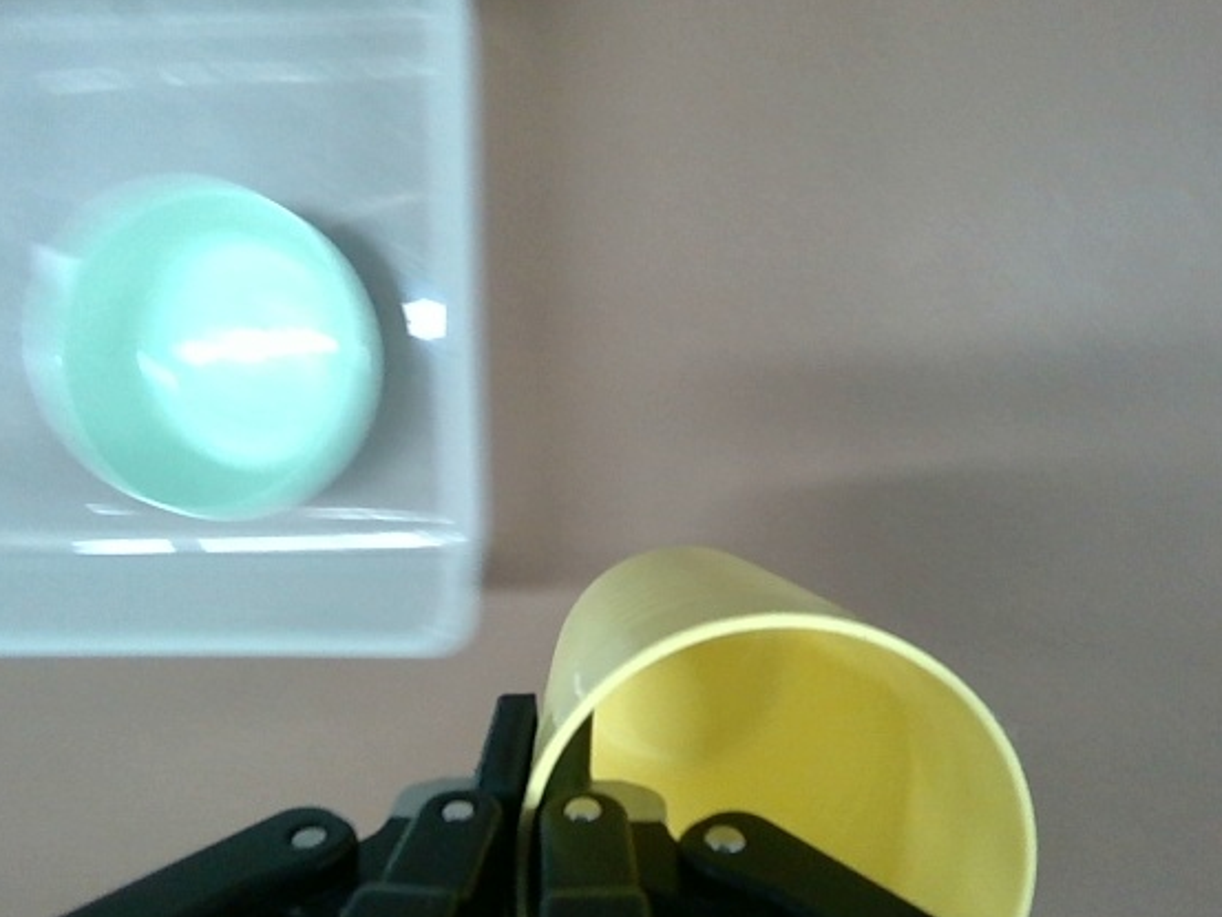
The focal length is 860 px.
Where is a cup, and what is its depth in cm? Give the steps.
Pixel: (202, 336)
Edge pixels: (75, 221), (331, 478)
Apparent size = sqrt((331 - 75)^2 + (478 - 221)^2) = 363 px
True size: about 14.8 cm
Distance = focal length * true size / apparent size = 860 * 14.8 / 363 = 35.1 cm
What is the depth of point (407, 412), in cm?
35.3
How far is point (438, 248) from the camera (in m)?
0.34
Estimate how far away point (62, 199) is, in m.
0.34
